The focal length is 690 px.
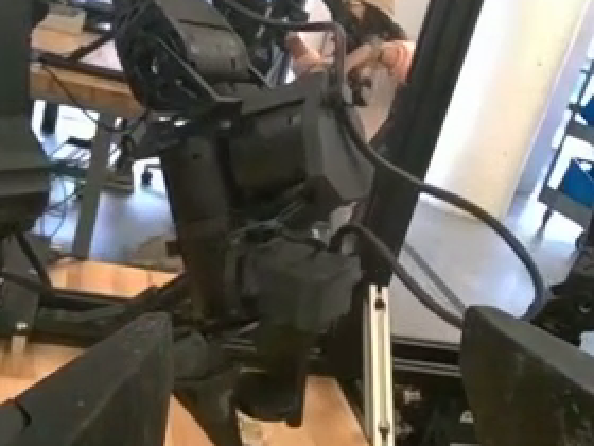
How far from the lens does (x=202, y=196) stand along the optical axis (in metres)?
0.417

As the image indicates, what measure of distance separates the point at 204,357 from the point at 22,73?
303 millimetres

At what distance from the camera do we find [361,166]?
0.415 metres

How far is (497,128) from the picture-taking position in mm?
4169

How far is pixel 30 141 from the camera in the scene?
558 mm

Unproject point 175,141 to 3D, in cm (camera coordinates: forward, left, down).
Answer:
(42.4, 7.6, -5.1)

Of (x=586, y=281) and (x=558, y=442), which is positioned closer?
(x=558, y=442)

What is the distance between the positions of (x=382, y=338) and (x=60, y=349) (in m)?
0.298

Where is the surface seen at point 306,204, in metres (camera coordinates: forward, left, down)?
(0.399, -0.005, -0.010)

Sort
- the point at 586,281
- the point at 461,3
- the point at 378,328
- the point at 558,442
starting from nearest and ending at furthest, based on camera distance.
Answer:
the point at 558,442 < the point at 461,3 < the point at 378,328 < the point at 586,281

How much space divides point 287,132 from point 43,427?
0.328 m

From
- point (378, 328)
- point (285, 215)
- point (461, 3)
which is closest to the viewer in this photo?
point (285, 215)

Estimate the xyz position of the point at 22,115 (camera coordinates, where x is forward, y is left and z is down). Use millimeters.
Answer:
(553, 227, -88)

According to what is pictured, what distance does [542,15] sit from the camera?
4.015 metres

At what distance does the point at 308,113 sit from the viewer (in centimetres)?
38.2

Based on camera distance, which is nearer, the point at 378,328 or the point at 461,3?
the point at 461,3

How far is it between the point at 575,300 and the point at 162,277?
0.454 meters

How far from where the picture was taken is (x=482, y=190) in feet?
14.057

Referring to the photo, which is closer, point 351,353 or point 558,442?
point 558,442

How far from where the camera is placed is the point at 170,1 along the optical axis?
0.423 metres

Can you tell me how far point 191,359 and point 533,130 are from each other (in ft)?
13.512

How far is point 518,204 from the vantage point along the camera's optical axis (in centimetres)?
438.1

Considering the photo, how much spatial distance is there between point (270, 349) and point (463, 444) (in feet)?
1.337
